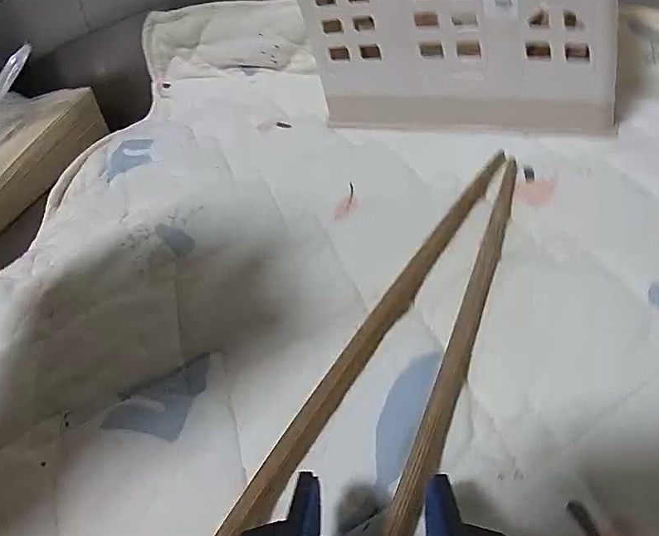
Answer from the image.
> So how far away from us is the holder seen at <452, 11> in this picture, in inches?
9.6
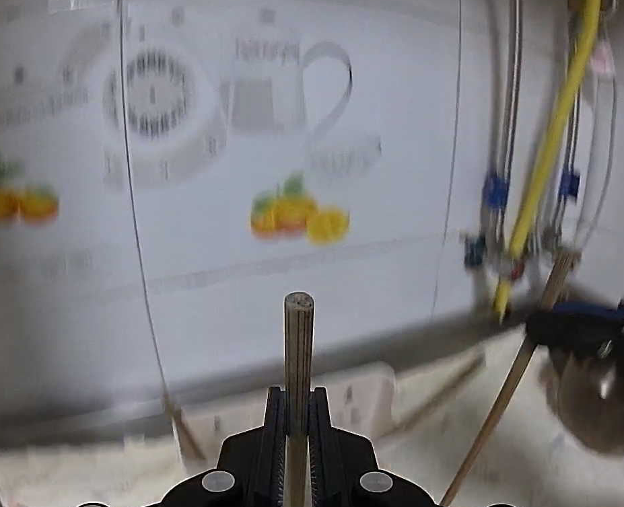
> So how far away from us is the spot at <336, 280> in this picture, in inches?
15.8
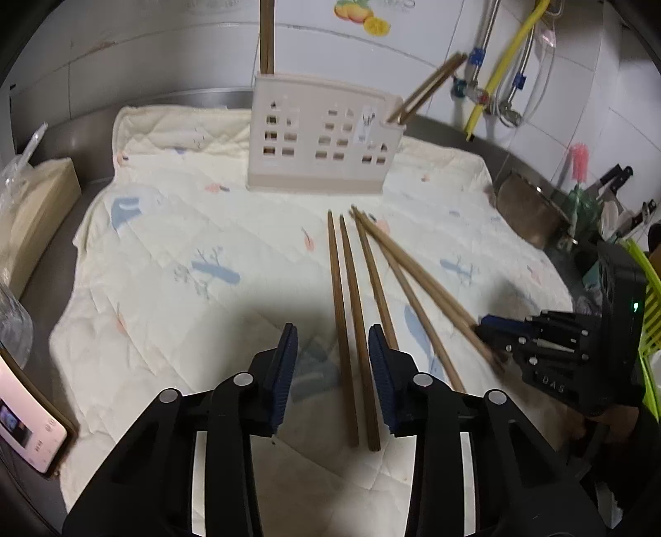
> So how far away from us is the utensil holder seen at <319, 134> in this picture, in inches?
9.7
